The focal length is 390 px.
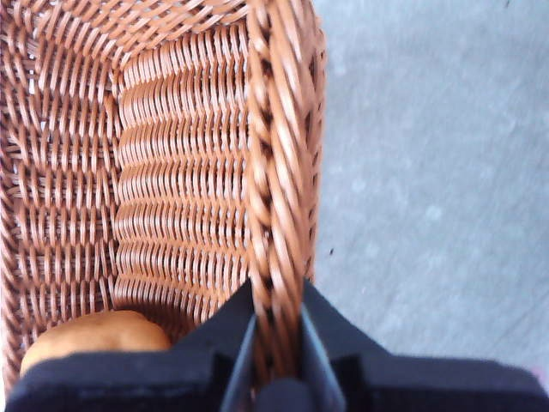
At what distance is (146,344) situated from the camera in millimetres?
161

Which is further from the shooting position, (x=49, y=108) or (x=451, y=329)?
(x=451, y=329)

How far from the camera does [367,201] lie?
0.317 m

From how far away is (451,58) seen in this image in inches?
12.30

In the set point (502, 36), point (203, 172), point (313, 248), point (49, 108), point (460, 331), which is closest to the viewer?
point (313, 248)

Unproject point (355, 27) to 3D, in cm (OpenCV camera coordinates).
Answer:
(6.7, -16.0, 34.9)

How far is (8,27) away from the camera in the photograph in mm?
191

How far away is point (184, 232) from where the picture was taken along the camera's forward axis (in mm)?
185

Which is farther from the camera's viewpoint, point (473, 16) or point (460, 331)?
point (473, 16)

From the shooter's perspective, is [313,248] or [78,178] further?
[78,178]

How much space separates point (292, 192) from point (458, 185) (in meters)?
0.241

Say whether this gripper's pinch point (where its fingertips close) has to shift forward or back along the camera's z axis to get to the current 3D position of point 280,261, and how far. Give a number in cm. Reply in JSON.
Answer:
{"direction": "back", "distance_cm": 4.3}

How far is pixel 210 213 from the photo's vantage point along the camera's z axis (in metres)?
0.177

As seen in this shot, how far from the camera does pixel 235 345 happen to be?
0.083 meters

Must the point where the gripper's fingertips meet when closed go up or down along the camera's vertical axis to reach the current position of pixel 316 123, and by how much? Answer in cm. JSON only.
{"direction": "up", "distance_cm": 4.9}

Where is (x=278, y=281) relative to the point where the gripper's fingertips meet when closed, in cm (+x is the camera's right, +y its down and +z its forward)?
(-0.1, -0.7, -3.6)

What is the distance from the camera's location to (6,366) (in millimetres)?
180

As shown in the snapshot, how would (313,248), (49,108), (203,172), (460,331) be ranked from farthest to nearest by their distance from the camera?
(460,331)
(49,108)
(203,172)
(313,248)

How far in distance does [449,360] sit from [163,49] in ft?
0.634

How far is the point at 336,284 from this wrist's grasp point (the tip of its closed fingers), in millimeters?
191

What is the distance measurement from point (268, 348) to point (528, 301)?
0.802ft

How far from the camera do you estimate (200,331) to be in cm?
8.8

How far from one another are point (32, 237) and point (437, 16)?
334mm

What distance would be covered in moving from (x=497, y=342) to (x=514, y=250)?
0.214ft

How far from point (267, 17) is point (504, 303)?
10.31 inches

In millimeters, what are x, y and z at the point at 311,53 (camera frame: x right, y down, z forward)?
(8, -39, 99)

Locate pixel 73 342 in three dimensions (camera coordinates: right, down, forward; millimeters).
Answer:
(-85, 56, 158)
